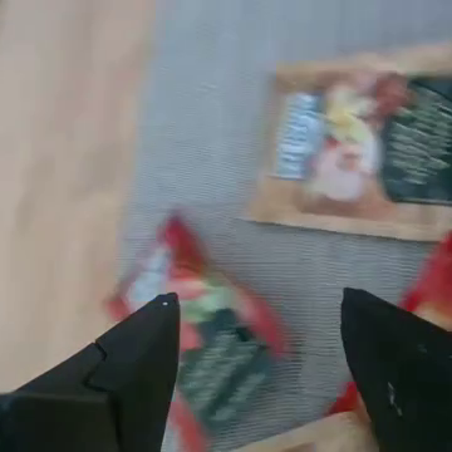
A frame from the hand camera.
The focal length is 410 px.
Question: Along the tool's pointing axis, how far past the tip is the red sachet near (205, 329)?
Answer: 2.8cm

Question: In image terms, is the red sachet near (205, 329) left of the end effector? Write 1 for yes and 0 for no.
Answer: 1

